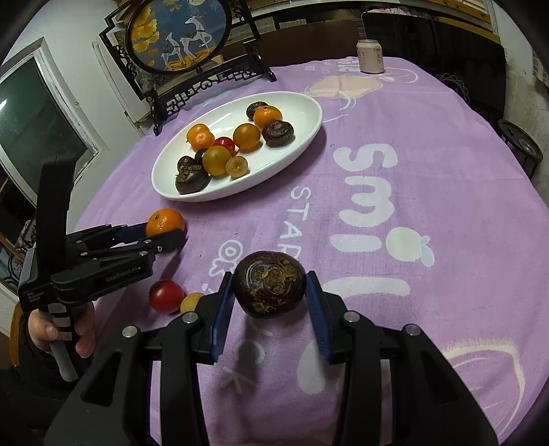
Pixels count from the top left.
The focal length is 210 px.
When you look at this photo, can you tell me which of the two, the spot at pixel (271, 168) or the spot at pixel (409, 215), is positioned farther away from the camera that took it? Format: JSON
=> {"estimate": "spot at pixel (271, 168)"}
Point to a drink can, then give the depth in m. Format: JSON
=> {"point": [370, 57], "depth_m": 0.34}
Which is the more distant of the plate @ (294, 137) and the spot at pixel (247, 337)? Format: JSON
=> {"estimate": "plate @ (294, 137)"}
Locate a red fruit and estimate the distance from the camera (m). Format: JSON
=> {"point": [166, 297], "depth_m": 0.15}
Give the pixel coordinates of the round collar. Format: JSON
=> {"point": null}
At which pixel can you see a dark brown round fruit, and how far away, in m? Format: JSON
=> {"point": [269, 289], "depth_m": 0.11}
